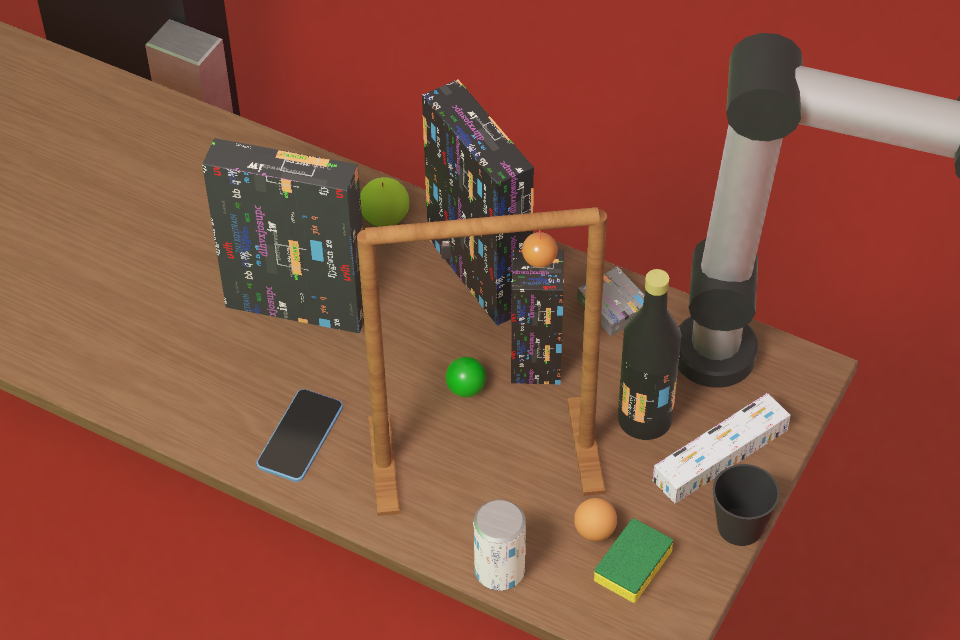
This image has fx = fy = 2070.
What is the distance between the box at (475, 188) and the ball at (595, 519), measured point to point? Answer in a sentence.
In the real scene, the box at (475, 188) and the ball at (595, 519) are separated by 0.48 m, point to point.
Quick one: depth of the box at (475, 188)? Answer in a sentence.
The box at (475, 188) has a depth from the camera of 2.81 m.
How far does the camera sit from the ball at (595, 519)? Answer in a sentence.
The estimated depth of the ball at (595, 519) from the camera is 2.70 m.
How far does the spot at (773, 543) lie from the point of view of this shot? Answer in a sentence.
The spot at (773, 543) lies at roughly 3.79 m from the camera.
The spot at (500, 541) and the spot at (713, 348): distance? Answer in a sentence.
The spot at (500, 541) and the spot at (713, 348) are 0.47 m apart.
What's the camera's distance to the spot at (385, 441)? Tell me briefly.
The spot at (385, 441) is at a depth of 2.76 m.
